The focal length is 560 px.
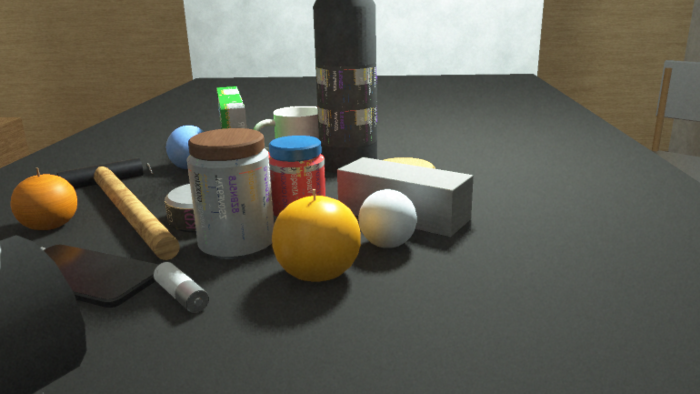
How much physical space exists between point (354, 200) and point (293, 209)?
0.172 meters

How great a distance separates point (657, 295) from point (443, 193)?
219mm

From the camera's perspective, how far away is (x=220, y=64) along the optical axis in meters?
1.738

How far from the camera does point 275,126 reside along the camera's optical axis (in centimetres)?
86.3

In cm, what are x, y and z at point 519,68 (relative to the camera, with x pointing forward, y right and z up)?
(167.0, 50.6, 38.3)

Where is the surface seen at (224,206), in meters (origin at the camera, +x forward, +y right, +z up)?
(0.545, -0.122, -0.009)

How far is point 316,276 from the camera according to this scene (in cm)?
49.8

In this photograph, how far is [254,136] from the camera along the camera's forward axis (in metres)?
0.562

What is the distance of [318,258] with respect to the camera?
1.593ft

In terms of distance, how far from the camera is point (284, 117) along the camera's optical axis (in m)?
0.842

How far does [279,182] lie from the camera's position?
0.603 m

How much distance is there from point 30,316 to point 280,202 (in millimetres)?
374

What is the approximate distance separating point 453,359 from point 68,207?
1.552 ft

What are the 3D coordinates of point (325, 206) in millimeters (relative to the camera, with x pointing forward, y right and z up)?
(501, -22, -8)

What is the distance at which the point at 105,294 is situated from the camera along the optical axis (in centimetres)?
49.6

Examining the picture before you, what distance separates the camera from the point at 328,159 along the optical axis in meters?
0.825

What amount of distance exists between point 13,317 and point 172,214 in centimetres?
40.1
